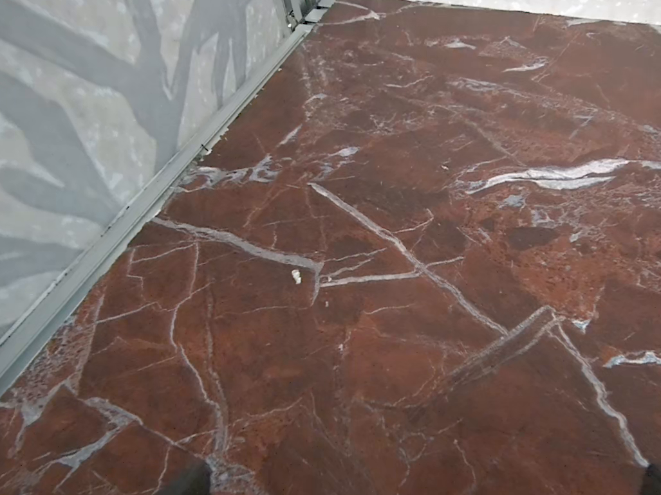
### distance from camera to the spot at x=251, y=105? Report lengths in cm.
32.7

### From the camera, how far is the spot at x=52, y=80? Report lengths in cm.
30.3

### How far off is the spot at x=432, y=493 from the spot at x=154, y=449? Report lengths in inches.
4.4

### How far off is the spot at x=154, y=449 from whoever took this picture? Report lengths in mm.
191

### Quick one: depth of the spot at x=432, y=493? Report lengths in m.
0.155

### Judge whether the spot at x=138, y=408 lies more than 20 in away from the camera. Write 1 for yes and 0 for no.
0

